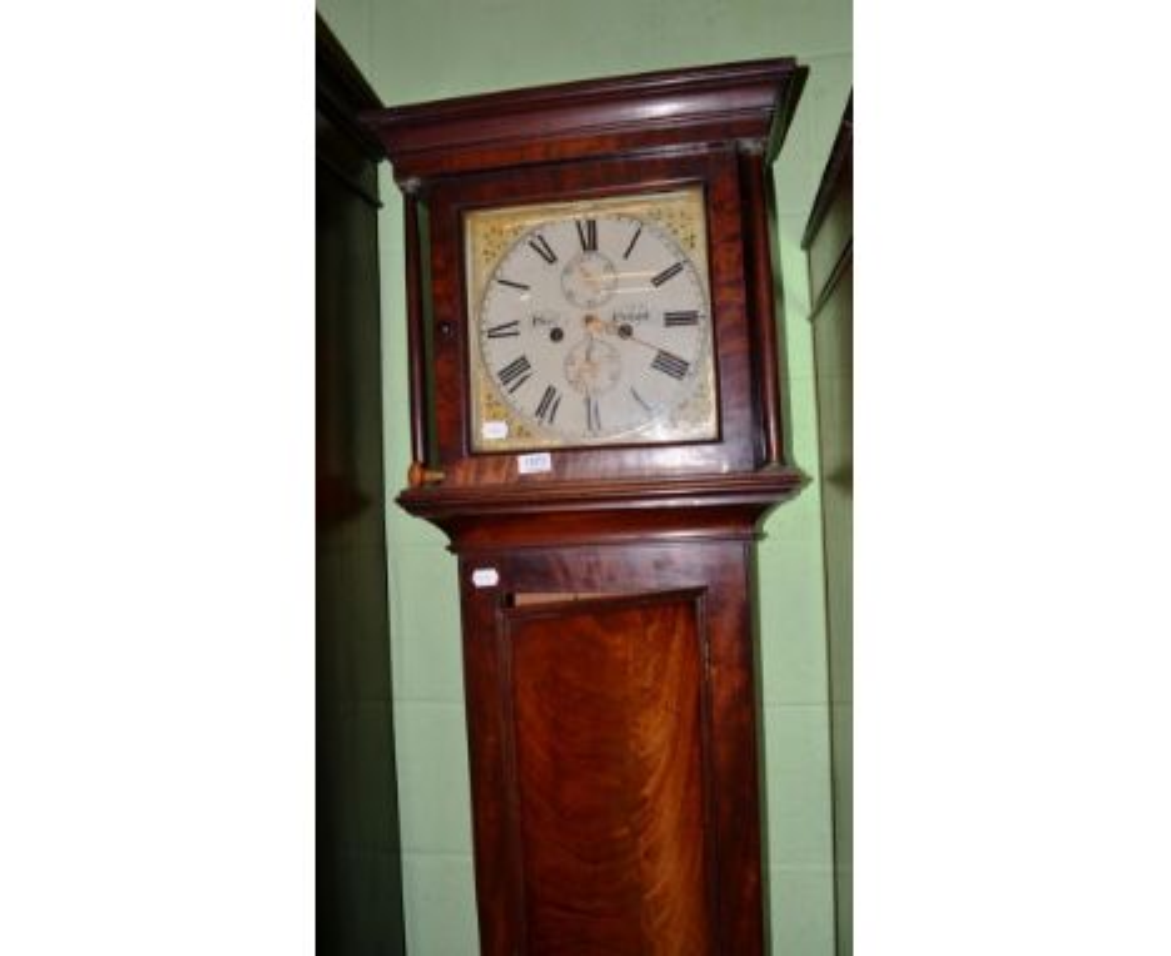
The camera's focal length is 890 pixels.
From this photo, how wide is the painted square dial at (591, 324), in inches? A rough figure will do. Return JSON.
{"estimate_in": 15}
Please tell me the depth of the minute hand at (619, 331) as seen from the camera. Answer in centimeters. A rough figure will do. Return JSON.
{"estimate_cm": 114}
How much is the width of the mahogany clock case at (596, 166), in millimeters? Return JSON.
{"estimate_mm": 598}
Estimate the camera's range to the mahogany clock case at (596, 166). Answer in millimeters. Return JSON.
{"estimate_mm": 1140}
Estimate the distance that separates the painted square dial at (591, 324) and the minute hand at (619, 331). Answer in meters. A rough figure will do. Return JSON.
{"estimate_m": 0.04}
